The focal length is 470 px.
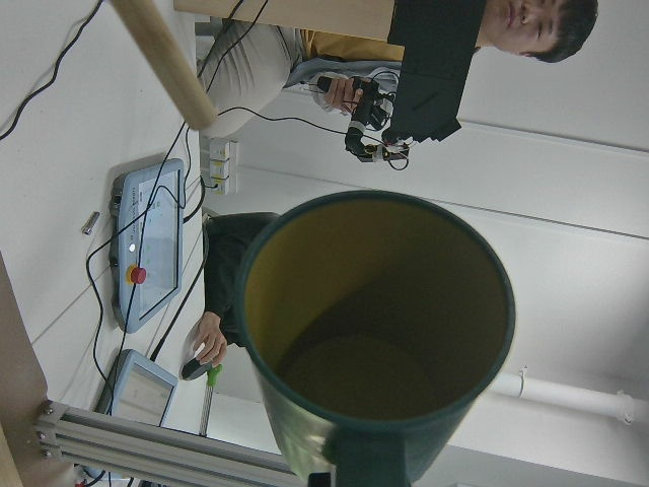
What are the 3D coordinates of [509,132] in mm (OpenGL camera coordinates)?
(868, 536, -2219)

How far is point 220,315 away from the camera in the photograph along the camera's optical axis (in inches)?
55.45

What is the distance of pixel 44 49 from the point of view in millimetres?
563

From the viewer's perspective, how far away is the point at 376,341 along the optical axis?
7.79 inches

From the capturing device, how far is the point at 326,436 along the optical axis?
112 mm

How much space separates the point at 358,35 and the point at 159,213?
48.8cm

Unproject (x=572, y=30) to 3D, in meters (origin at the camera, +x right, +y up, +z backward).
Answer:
(0.589, 0.513, -1.118)

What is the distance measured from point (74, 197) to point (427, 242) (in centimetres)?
65.6

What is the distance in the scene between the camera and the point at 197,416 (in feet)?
4.844

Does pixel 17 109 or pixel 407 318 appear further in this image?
pixel 17 109

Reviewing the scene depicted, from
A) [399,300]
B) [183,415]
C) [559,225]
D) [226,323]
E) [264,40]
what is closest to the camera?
[399,300]

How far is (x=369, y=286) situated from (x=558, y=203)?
245.6cm

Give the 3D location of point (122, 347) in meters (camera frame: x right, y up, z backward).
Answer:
(-0.360, -0.180, -0.837)

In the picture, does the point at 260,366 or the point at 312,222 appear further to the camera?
the point at 312,222

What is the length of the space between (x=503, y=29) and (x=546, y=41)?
0.106 metres

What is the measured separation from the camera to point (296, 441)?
12.7 cm

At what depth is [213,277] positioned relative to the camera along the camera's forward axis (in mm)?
1425

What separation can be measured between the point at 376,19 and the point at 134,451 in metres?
0.751

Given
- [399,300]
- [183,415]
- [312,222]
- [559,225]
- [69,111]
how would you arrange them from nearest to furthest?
[312,222]
[399,300]
[69,111]
[183,415]
[559,225]

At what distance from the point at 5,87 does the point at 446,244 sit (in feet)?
1.850

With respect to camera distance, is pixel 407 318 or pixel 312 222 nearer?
pixel 312 222

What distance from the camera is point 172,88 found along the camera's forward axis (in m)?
0.126

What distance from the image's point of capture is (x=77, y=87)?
0.637 meters
